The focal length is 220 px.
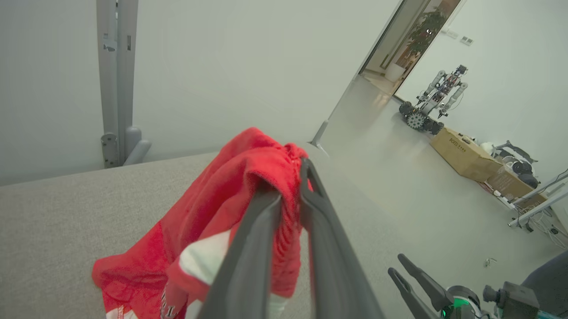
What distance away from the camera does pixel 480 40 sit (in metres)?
2.690

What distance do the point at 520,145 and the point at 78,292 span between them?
3892 mm

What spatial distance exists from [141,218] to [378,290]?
40.6 cm

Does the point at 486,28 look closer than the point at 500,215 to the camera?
No

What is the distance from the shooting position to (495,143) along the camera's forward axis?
268.3 centimetres

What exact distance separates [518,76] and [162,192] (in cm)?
381.4

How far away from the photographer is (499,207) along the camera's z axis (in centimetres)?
194.9

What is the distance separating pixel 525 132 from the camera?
2.471m

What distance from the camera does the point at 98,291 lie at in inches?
8.52

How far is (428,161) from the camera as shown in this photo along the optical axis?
2162mm

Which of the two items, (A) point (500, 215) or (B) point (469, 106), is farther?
(B) point (469, 106)

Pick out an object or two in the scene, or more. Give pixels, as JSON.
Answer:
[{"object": "fabric", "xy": [213, 212]}]

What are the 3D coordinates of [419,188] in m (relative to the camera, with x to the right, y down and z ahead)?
(1.029, 0.272, 1.625)

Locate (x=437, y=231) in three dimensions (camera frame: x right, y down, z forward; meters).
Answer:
(0.921, 0.474, 1.273)

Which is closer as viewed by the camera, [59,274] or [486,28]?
[59,274]

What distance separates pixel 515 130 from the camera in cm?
253.4

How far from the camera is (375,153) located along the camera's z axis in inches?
71.28

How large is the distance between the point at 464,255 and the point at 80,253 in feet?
5.388
